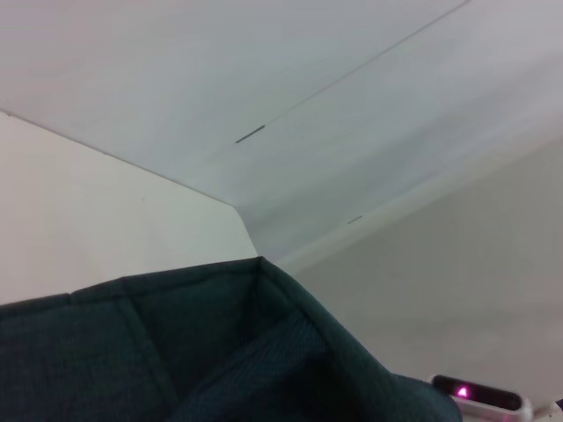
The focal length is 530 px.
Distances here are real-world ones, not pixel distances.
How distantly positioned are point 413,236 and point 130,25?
1239mm

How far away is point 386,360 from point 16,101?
1.31 meters

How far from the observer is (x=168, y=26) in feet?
1.40

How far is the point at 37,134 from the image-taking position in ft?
1.56

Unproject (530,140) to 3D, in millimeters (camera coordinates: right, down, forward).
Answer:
(615, -177, 1307)

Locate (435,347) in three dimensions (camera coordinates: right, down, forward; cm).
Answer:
(44.3, 37.5, 150.4)

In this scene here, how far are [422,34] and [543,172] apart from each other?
39.97 inches

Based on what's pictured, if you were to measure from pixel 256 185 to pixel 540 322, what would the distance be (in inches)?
40.34

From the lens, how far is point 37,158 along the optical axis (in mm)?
457

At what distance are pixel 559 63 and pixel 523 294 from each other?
772mm

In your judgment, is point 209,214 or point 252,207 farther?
point 252,207

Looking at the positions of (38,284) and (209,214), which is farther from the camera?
(209,214)

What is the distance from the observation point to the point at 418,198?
1.37 meters

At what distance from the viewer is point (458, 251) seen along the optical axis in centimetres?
149.8

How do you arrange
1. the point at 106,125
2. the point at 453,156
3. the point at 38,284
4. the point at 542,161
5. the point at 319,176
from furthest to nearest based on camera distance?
the point at 542,161
the point at 453,156
the point at 319,176
the point at 106,125
the point at 38,284

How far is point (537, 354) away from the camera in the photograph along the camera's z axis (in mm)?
1451

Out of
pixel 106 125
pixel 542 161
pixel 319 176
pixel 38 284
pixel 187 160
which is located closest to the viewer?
pixel 38 284

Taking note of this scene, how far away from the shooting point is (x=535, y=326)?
4.768ft

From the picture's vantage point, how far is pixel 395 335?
5.011 ft

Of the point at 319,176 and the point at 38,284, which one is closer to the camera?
the point at 38,284

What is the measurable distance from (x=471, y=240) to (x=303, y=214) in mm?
642

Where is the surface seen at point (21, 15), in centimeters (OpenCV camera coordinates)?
(-17.0, -13.3, 36.1)

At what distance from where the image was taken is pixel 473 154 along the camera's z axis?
1.19 m
